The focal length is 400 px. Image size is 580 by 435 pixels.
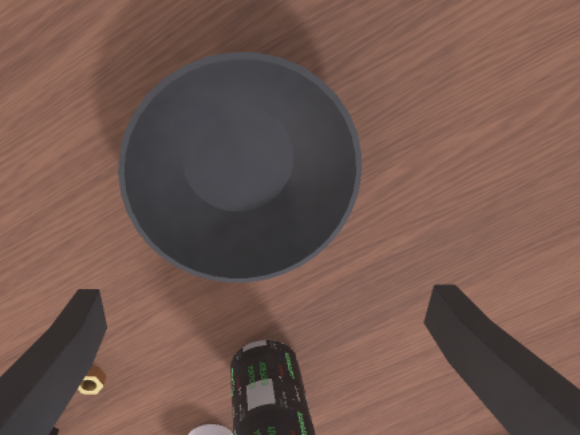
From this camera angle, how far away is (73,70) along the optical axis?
7.85 inches

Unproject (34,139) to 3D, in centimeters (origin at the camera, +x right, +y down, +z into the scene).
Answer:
(-14.6, -4.4, 21.1)

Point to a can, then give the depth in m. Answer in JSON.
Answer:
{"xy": [271, 407], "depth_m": 0.246}

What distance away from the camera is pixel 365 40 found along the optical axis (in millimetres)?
221

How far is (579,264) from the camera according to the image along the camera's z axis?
31.8 centimetres

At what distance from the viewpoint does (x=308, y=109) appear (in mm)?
212

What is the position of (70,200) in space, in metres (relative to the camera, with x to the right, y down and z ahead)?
(-0.135, -0.011, 0.230)

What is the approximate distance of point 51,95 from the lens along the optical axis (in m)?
0.203

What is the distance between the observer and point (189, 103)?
0.673 ft

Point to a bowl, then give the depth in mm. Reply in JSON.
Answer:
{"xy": [240, 166], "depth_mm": 235}

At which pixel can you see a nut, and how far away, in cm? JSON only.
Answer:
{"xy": [94, 383], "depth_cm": 29.4}

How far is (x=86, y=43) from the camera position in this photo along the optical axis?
0.195 meters

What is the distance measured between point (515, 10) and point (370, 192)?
0.120 metres

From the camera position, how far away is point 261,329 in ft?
0.983

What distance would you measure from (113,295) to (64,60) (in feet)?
0.502

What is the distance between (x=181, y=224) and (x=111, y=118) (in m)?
0.071

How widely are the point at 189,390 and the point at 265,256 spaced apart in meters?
0.158
